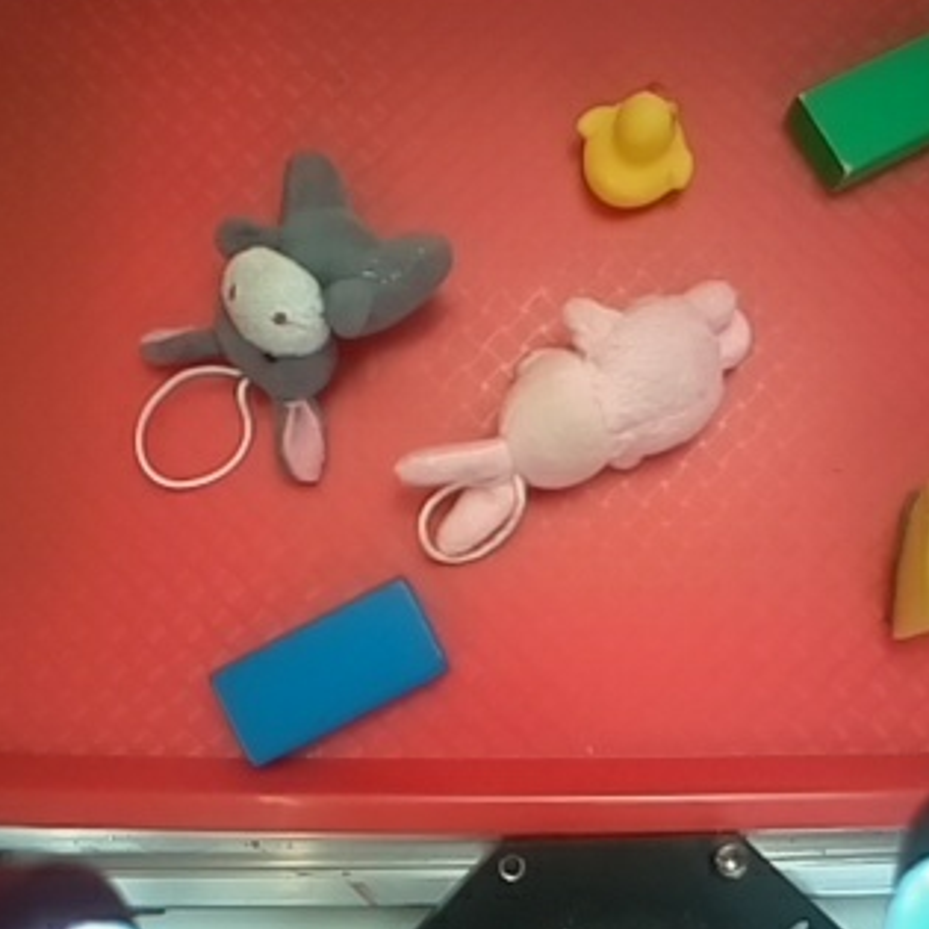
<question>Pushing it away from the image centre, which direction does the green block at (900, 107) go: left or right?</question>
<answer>right</answer>
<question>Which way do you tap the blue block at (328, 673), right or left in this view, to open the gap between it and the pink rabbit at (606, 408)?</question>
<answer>left</answer>
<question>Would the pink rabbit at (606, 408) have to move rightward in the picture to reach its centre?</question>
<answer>no</answer>
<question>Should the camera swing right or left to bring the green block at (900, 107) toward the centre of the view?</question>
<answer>right</answer>
